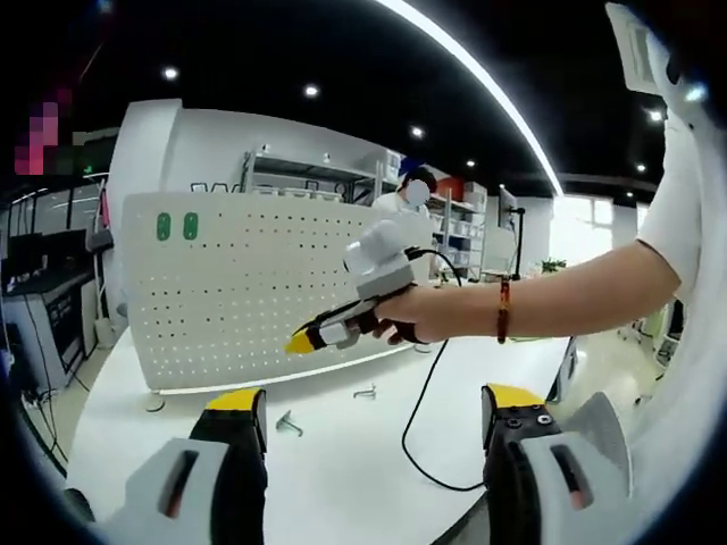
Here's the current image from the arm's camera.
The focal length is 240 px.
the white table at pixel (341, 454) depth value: 0.283 m
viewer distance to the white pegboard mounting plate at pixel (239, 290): 0.382 m
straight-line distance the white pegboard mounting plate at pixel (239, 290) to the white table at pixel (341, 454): 0.321 m
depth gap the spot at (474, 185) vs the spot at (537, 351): 4.011 m
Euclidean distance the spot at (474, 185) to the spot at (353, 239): 5.128 m
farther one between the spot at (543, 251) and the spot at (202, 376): the spot at (543, 251)
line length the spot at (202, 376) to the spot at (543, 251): 5.963 m
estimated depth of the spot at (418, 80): 2.010 m
